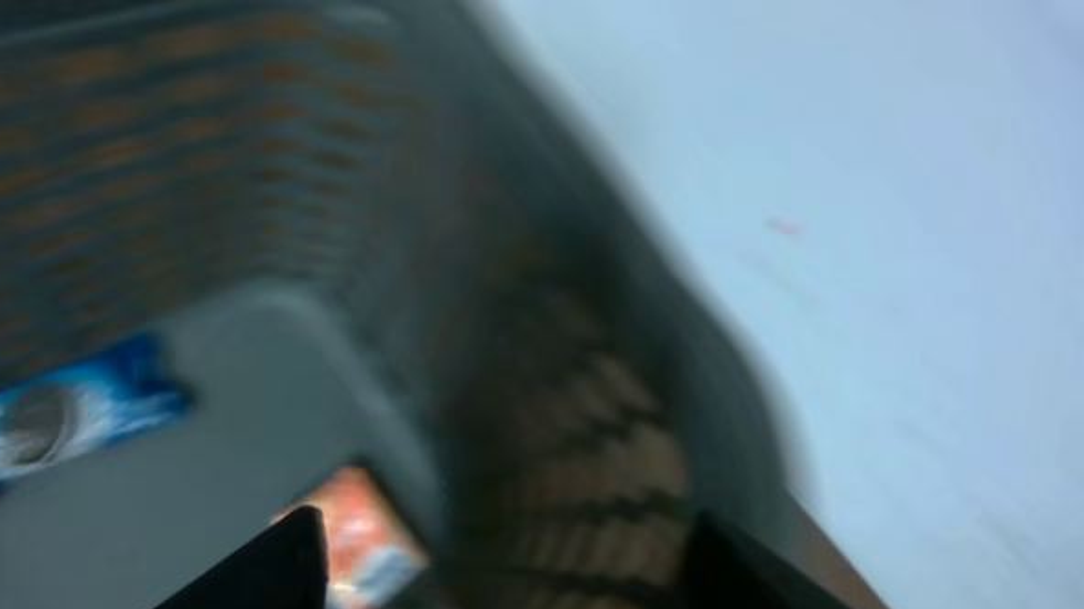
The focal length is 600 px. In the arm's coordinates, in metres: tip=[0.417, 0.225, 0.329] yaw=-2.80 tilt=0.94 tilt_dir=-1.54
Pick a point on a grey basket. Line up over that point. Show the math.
Grey basket: pixel (271, 180)
Going straight down, the gripper lands at: (298, 576)
Error right in the image ≈ -0.052 m
Error up in the image ≈ 0.181 m
Image right, in the arm's axes = (cos(yaw), sin(yaw)) = (cos(-2.80), sin(-2.80)) = (-0.942, -0.335)
Image up, in the arm's axes = (-sin(yaw), cos(yaw)) = (0.335, -0.942)
Move = error right * image right + error up * image up = -0.052 * (-0.942, -0.335) + 0.181 * (0.335, -0.942) = (0.110, -0.153) m
Target = tip + move = (0.417, 0.225) + (0.110, -0.153) = (0.527, 0.072) m
Length of the move = sqrt(0.110^2 + (-0.153)^2) = 0.188 m
Lined up before the move (within 0.02 m)? 0.188 >= 0.02, so no
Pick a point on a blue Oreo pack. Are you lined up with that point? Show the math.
Blue Oreo pack: pixel (105, 399)
Going straight down, the gripper lands at: (298, 576)
Error right in the image ≈ -0.118 m
Error up in the image ≈ 0.088 m
Image right, in the arm's axes = (cos(yaw), sin(yaw)) = (cos(-2.80), sin(-2.80)) = (-0.942, -0.335)
Image up, in the arm's axes = (-sin(yaw), cos(yaw)) = (0.335, -0.942)
Move = error right * image right + error up * image up = -0.118 * (-0.942, -0.335) + 0.088 * (0.335, -0.942) = (0.141, -0.043) m
Target = tip + move = (0.417, 0.225) + (0.141, -0.043) = (0.558, 0.182) m
Length of the move = sqrt(0.141^2 + (-0.043)^2) = 0.147 m
Lined up (within 0.02 m)? 0.147 >= 0.02, so no
